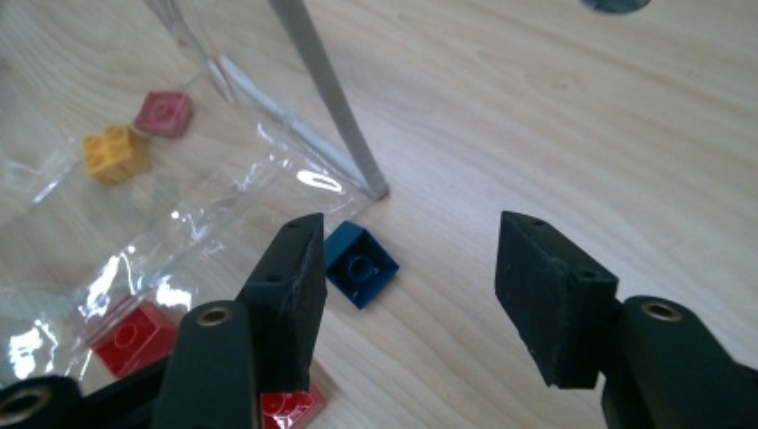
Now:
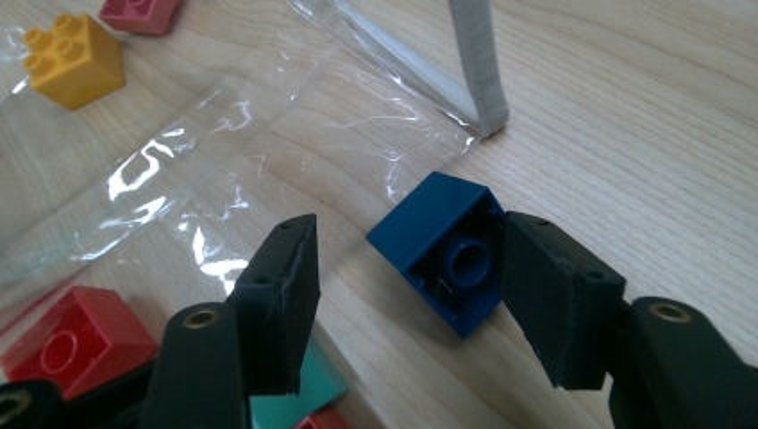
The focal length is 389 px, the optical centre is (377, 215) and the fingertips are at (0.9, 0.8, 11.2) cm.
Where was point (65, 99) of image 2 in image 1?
[108, 180]
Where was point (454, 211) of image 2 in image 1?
[348, 241]
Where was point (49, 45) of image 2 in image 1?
[101, 146]
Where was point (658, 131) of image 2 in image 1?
[468, 193]
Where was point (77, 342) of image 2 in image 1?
[137, 329]
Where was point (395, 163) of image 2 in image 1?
[328, 214]
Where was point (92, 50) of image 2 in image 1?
[131, 149]
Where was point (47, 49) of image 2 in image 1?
[100, 149]
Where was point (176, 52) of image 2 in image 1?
[187, 148]
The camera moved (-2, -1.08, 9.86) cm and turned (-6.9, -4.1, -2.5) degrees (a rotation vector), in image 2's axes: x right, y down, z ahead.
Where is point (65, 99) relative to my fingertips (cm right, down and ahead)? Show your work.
Match in image 1: (108, 180)
Lens distortion: small
Without the rotation = (108, 180) rotated by (6.9, 4.1, 2.5) degrees = (145, 124)
Disparity in x = 145 - 65 = 80 px
Pixels from centre = 145 - 377 = -232 px
Depth = (focal length * move right - pixels from centre * move ahead) / disparity = (389 * (-2) - (-232) * 9.86) / 80 = (-778 - (-2287.52)) / 80 = 1509.52 / 80 = 18.9 cm
Right of the camera ≈ -15.3 cm
Down from the camera ≈ -5.7 cm
Offset = (right, down, depth) - fingertips = (-15.3, -5.7, 18.9) - (0.9, 0.8, 11.2) = (-16.2, -6.5, 7.7) cm
Is that point where the fingertips would close? no
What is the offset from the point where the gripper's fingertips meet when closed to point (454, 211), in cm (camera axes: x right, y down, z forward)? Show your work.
Match in image 1: (348, 241)
Lens distortion: small
Without the rotation = (348, 241) rotated by (6.9, 4.1, 2.5) degrees = (376, 193)
Disparity in x = 376 - 454 = -78 px
Pixels from centre = 376 - 377 = -1 px
Depth = (focal length * move right - pixels from centre * move ahead) / disparity = (389 * (-2) - (-1) * 9.86) / (-78) = (-778 - (-9.86)) / (-78) = -768.14 / (-78) = 9.8 cm
Right of the camera = (x - centre x) * depth / focal length = (454 - 377) * 9.8 / 389 = 1.9 cm
Down from the camera = (y - centre y) * depth / focal length = (211 - 215) * 9.8 / 389 = -0.1 cm
Offset = (right, down, depth) - fingertips = (1.9, -0.1, 9.8) - (0.9, 0.8, 11.2) = (1.0, -0.9, -1.4) cm
Is that point where the fingertips would close? maybe
